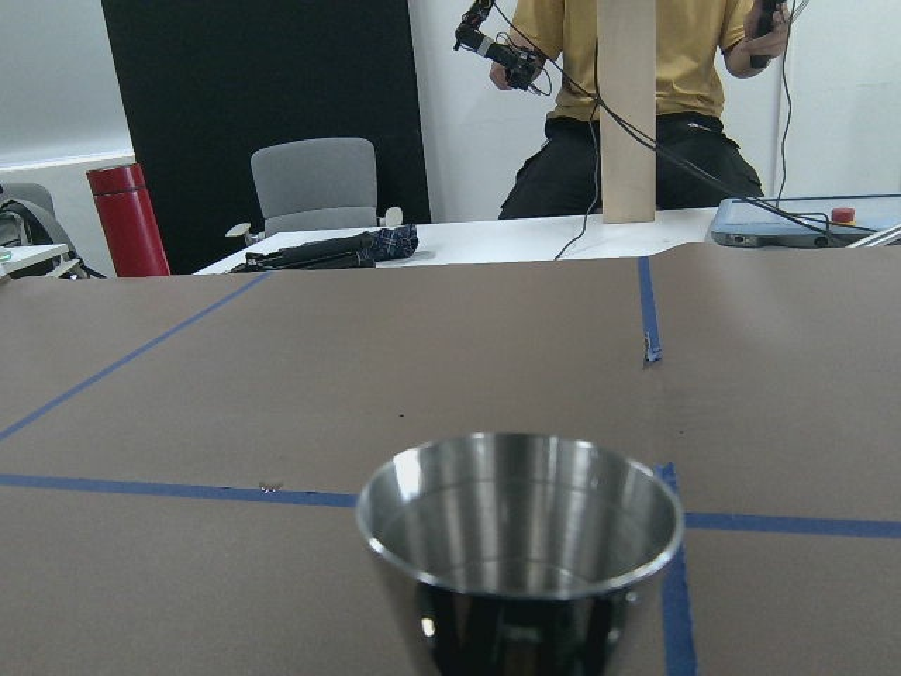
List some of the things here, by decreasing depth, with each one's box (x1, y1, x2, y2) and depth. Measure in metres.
gray office chair: [251, 138, 379, 237]; 2.328 m
black folded umbrella: [231, 225, 418, 272]; 1.050 m
red bottle: [87, 163, 170, 277]; 0.817 m

